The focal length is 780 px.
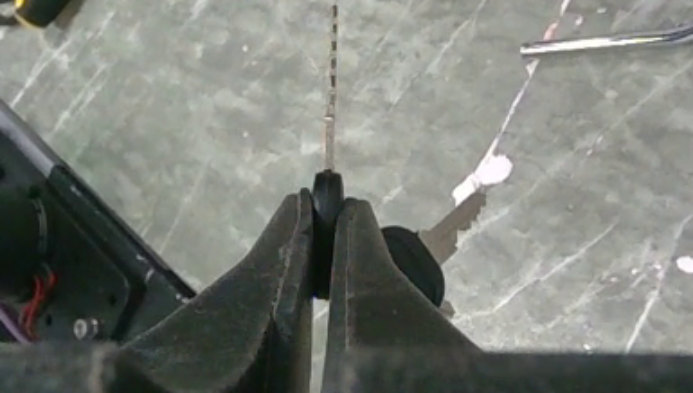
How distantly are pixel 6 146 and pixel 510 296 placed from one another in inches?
14.04

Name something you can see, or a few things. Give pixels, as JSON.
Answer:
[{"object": "key", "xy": [333, 92]}]

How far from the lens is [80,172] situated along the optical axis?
1.529 feet

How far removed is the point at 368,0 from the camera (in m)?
0.350

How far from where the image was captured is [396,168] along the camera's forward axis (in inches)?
13.10

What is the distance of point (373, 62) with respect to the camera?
13.58 inches

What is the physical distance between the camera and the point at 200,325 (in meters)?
0.087

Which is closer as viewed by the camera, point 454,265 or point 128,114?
point 454,265

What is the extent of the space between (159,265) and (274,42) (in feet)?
0.435

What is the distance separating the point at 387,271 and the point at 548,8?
222mm

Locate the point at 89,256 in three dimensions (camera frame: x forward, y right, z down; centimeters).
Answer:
(43.8, -14.2, 3.2)

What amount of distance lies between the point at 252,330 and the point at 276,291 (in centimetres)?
1.3

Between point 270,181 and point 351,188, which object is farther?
point 270,181

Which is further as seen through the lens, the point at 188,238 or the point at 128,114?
the point at 128,114

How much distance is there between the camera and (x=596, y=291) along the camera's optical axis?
0.279 meters

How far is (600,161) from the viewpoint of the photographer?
281 millimetres

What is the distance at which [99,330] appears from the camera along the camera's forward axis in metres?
0.427

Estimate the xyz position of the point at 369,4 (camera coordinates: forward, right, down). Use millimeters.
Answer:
(349, 11, -87)
